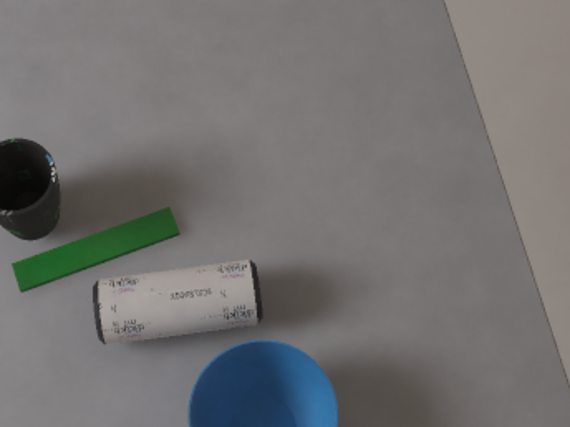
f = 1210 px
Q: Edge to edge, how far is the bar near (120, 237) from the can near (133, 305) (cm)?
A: 3
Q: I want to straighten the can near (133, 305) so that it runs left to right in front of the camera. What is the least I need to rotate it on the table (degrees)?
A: 8
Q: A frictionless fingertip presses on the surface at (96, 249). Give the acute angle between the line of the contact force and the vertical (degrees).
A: 0
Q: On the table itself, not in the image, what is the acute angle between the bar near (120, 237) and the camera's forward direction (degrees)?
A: 66
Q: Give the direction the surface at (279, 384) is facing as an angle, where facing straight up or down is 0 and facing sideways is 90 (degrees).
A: 49
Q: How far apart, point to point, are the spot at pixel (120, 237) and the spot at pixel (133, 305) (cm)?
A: 9
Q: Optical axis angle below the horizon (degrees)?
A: 68
